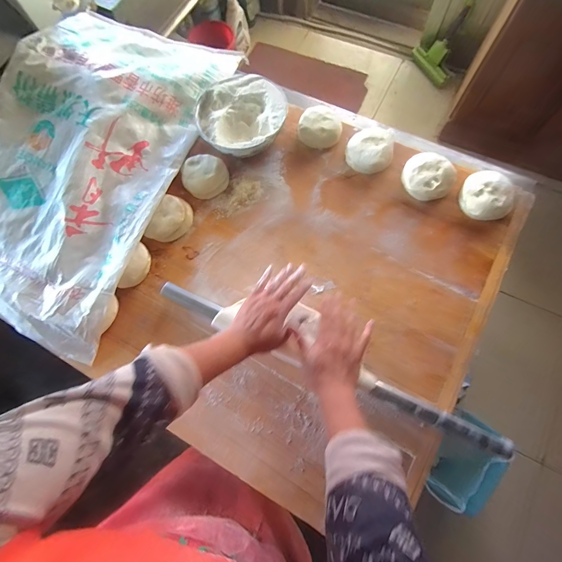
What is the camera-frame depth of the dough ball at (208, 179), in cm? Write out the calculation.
Edges: (181, 177), (229, 177)
True size across the view ≈ 10.8 cm
Size in the image = 229 − 181 = 48 px
Focal length ≈ 310 px
Distance from the camera = focal length × true size ÷ size in the image = 310 × 10.8 ÷ 48 = 69.8 cm
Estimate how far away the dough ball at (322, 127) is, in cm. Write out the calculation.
Edges: (297, 127), (342, 127)
True size across the view ≈ 10.2 cm
Size in the image = 342 − 297 = 45 px
Distance from the camera = focal length × true size ÷ size in the image = 310 × 10.2 ÷ 45 = 70.3 cm
